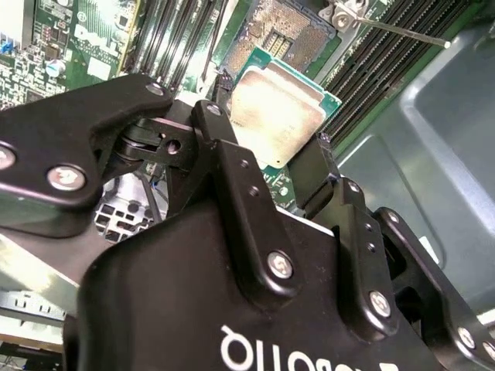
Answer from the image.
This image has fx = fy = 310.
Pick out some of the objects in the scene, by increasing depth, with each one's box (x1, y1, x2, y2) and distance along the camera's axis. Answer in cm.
1. green motherboard: [0, 0, 483, 209]; 18.8 cm
2. black memory slot: [327, 2, 468, 145]; 22.8 cm

